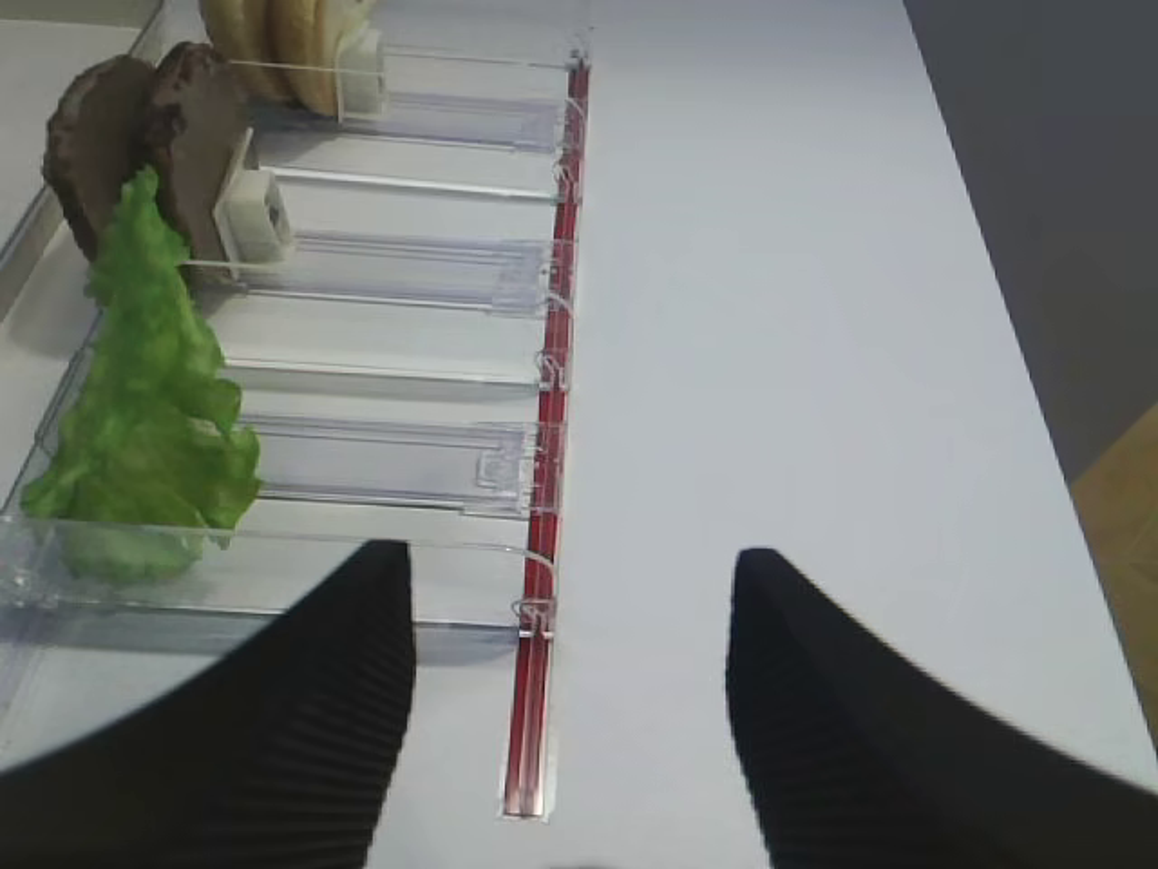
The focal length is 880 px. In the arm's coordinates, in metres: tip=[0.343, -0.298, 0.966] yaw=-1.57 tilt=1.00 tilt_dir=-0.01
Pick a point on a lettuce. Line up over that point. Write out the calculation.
Lettuce: at (143, 408)
Going straight down, the gripper lands at: (573, 831)
Error right in the picture ≈ -0.130 m
Error up in the picture ≈ 0.104 m
Picture right, in the arm's axes = (cos(yaw), sin(yaw)) = (cos(-1.57), sin(-1.57)) = (0.001, -1.000)
Picture up, in the arm's axes = (-sin(yaw), cos(yaw)) = (1.000, 0.001)
Move = error right * picture right + error up * picture up = -0.130 * (0.001, -1.000) + 0.104 * (1.000, 0.001) = (0.104, 0.130) m
Target = tip + move = (0.343, -0.298) + (0.104, 0.130) = (0.447, -0.168) m
Length of the move = sqrt(0.104^2 + 0.130^2) = 0.166 m
Already lined up (within 0.02 m)? 0.166 >= 0.02, so no
